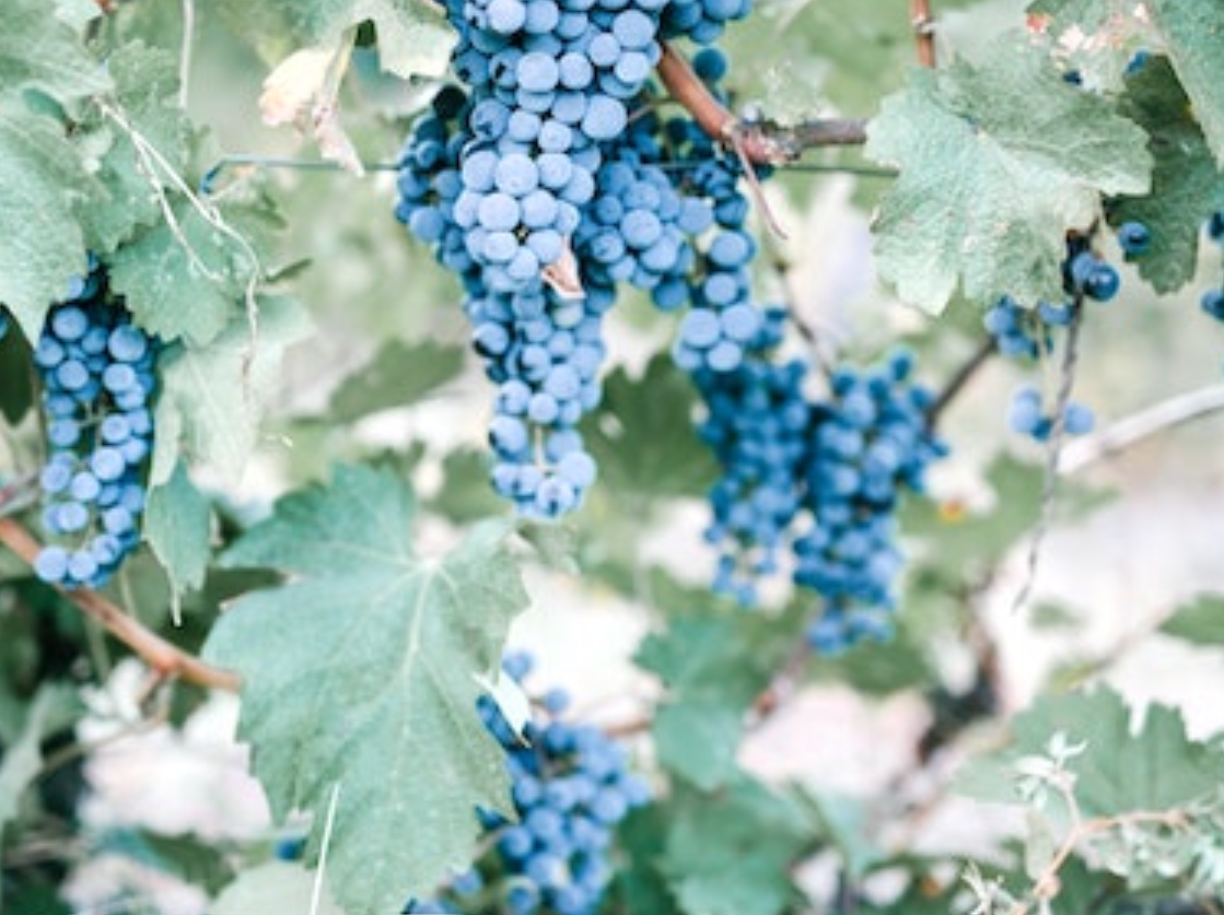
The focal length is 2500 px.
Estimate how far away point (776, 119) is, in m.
0.74
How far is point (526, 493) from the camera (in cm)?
76.9
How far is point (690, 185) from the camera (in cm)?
76.4
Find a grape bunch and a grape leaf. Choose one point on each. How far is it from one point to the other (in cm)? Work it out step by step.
Grape bunch: at (562, 122), depth ≈ 70.3 cm
Grape leaf: at (372, 680), depth ≈ 76.7 cm
Offset across the image ≈ 17.4 cm
Depth offset = 76.7 - 70.3 = 6.4 cm
Distance = √(offset across the image² + depth offset²) = √(17.4² + 6.4²) = 18.5 cm
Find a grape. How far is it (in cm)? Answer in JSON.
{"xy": [93, 431], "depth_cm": 76.4}
